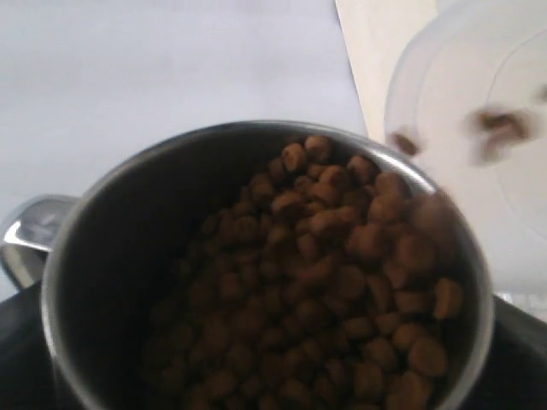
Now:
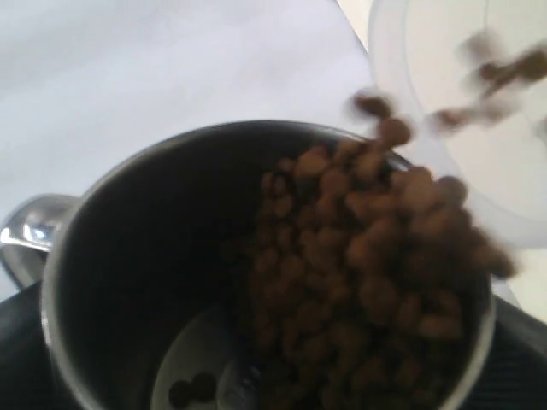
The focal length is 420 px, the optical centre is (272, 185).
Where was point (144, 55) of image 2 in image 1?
[144, 12]
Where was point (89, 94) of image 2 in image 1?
[76, 31]
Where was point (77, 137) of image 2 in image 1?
[51, 70]
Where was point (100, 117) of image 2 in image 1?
[81, 58]
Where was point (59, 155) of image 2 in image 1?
[26, 83]
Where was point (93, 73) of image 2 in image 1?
[86, 12]
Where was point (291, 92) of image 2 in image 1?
[277, 95]
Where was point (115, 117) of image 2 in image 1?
[97, 63]
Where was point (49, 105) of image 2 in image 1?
[30, 29]
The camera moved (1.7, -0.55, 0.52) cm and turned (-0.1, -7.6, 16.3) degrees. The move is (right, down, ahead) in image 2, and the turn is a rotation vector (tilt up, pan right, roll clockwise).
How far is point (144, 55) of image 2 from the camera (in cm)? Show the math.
In image 1: (144, 12)
Lens distortion: small
With the camera's turn undone = (144, 12) rotated by (0.1, 7.6, -16.3) degrees = (161, 51)
Disparity in x = 161 - 144 = 17 px
Pixels from centre = 161 - 272 = -111 px
Depth = (focal length × move right - pixels from centre × move ahead) / disparity = (420 × 1.7 - (-111) × 0.52) / 17 = (714 - (-57.72)) / 17 = 771.72 / 17 = 45.4 cm
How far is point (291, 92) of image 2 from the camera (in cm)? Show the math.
In image 1: (277, 95)
Lens distortion: small
With the camera's turn undone = (277, 95) rotated by (0.1, 7.6, -16.3) degrees = (306, 88)
Disparity in x = 306 - 291 = 15 px
Pixels from centre = 306 - 272 = 34 px
Depth = (focal length × move right - pixels from centre × move ahead) / disparity = (420 × 1.7 - 34 × 0.52) / 15 = (714 - 17.68) / 15 = 696.32 / 15 = 46.4 cm
